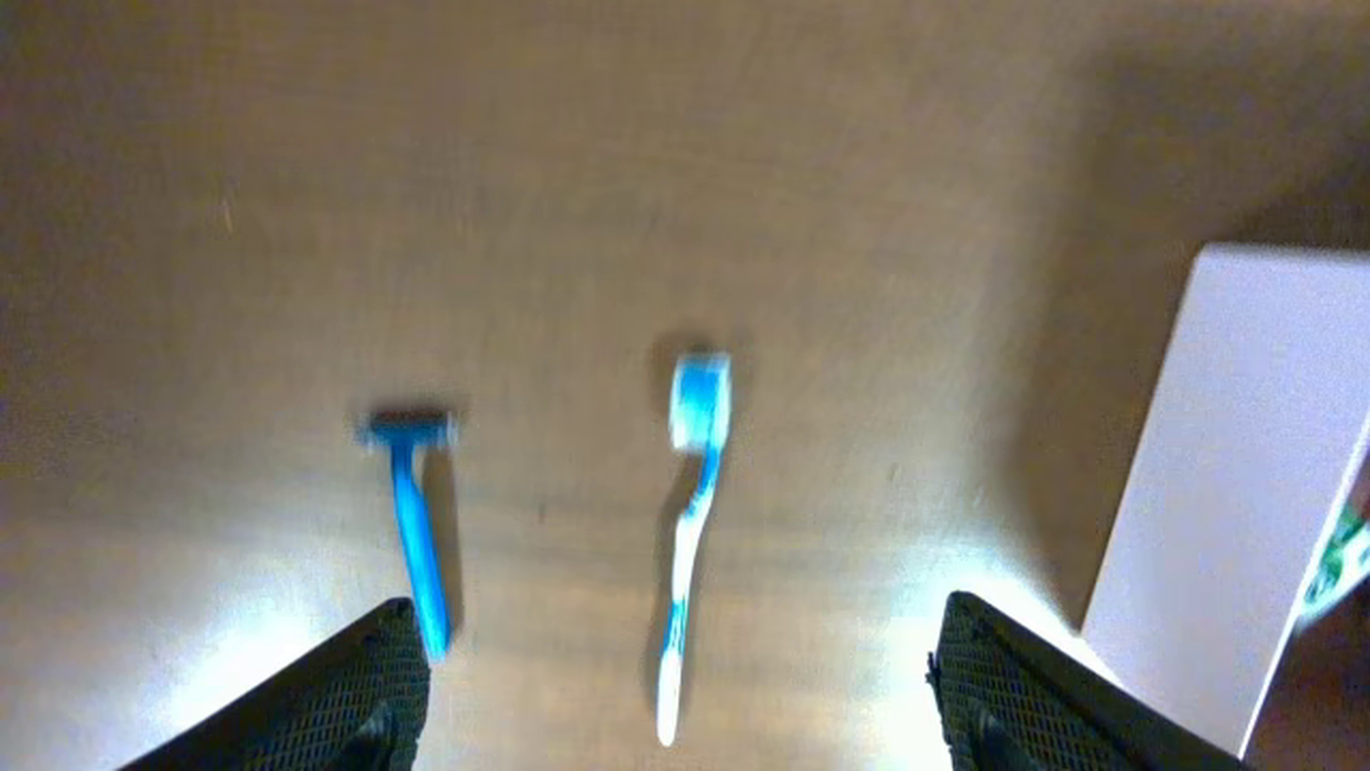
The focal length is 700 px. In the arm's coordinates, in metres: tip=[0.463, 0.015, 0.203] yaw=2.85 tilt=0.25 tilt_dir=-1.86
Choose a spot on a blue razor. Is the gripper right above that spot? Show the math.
Blue razor: at (412, 431)
Spot straight below the gripper: (687, 367)
Error right in the image ~ -0.120 m
Error up in the image ~ -0.031 m
Image right, in the arm's axes = (cos(yaw), sin(yaw)) = (cos(2.85), sin(2.85)) = (-0.958, 0.287)
Image up, in the arm's axes = (-sin(yaw), cos(yaw)) = (-0.287, -0.958)
Move = error right * image right + error up * image up = -0.120 * (-0.958, 0.287) + (-0.031) * (-0.287, -0.958) = (0.124, -0.005) m
Goal = tip + move = (0.463, 0.015) + (0.124, -0.005) = (0.587, 0.010) m
Length of the move = sqrt(0.124**2 + (-0.005)**2) = 0.124 m
Lined up (within 0.02 m)? 0.124 >= 0.02, so no
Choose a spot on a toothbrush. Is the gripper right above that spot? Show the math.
Toothbrush: at (701, 386)
Spot straight below the gripper: (687, 367)
Error right in the image ~ 0.005 m
Error up in the image ~ -0.008 m
Image right, in the arm's axes = (cos(yaw), sin(yaw)) = (cos(2.85), sin(2.85)) = (-0.958, 0.287)
Image up, in the arm's axes = (-sin(yaw), cos(yaw)) = (-0.287, -0.958)
Move = error right * image right + error up * image up = 0.005 * (-0.958, 0.287) + (-0.008) * (-0.287, -0.958) = (-0.002, 0.009) m
Goal = tip + move = (0.463, 0.015) + (-0.002, 0.009) = (0.461, 0.024) m
Length of the move = sqrt((-0.002)**2 + 0.009**2) = 0.009 m
Lined up (within 0.02 m)? 0.009 < 0.02, so yes
